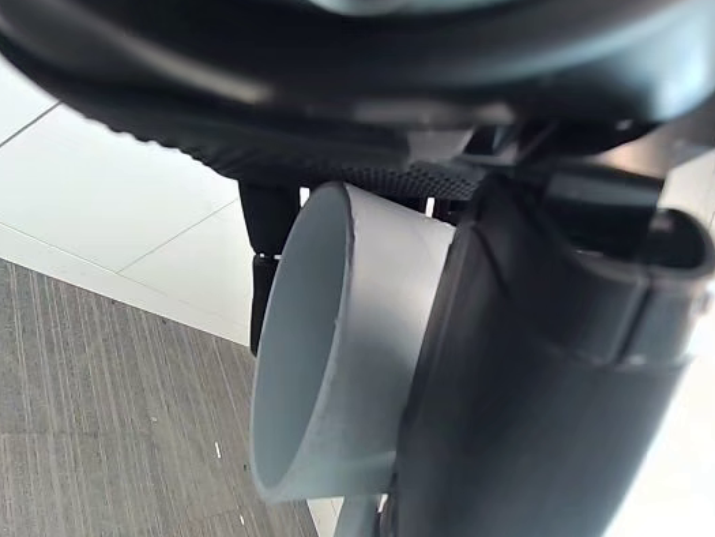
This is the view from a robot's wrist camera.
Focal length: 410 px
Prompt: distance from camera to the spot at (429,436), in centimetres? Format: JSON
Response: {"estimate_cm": 6}

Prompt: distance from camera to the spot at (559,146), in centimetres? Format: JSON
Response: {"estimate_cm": 5}

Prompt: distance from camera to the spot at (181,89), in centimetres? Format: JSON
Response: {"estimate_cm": 5}

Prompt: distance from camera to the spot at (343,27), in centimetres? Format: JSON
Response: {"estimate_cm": 5}

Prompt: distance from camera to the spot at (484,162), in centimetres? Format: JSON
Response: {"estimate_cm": 6}

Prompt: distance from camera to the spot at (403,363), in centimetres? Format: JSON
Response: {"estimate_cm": 8}

